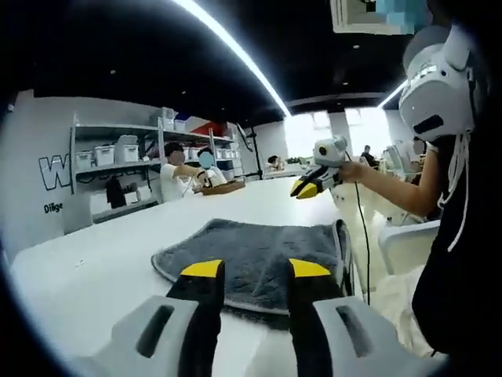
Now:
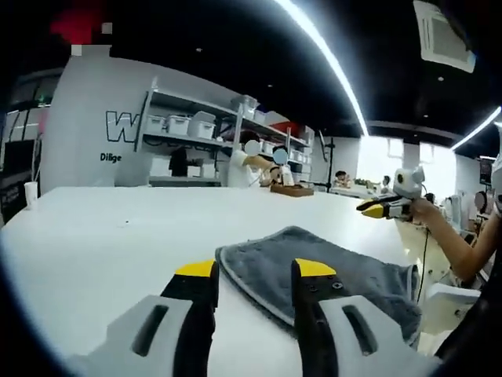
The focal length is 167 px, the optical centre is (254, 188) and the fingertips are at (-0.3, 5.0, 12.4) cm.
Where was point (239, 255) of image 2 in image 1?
[168, 257]
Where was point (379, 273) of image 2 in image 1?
[297, 237]
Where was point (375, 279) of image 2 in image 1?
[290, 243]
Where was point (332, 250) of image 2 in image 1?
[251, 231]
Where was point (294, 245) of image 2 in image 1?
[216, 236]
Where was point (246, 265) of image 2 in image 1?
[174, 263]
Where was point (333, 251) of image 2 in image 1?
[253, 231]
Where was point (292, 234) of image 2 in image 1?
[215, 227]
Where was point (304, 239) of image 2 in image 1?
[225, 228]
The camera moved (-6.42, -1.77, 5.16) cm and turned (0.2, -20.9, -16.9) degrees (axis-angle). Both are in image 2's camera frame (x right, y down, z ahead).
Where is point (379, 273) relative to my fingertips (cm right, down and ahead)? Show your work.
Match in image 1: (297, 237)
Lens distortion: too large to triangulate
Estimated depth ~ 18.8 cm
Right of the camera ~ 20.5 cm
Down from the camera ~ 14.0 cm
From the fingertips = (right, down, depth) - fingertips = (20.5, 14.0, 18.8) - (-0.3, 5.0, 12.4) = (20.8, 9.0, 6.4) cm
Between the fingers? no
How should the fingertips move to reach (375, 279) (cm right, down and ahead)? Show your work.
Match in image 1: (290, 243)
Lens distortion: too large to triangulate
Estimated depth ~ 17.5 cm
Right of the camera ~ 18.5 cm
Down from the camera ~ 13.9 cm
From the fingertips = (right, down, depth) - fingertips = (18.5, 13.9, 17.5) - (-0.3, 5.0, 12.4) = (18.8, 8.9, 5.1) cm
Between the fingers? no
